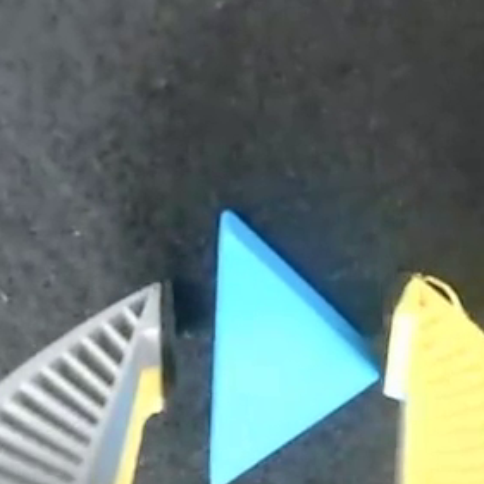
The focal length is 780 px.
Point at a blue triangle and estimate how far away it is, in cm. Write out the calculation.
Pixel: (291, 362)
Edge pixels: (214, 350), (368, 356)
Size in the image = √((368 − 214)² + (356 − 350)²) = 154 px
Actual size ≈ 2.3 cm
Distance = focal length × actual size ÷ size in the image = 780 × 2.3 ÷ 154 = 11.6 cm
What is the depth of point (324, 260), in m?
0.11
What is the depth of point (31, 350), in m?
0.12
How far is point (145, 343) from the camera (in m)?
0.10
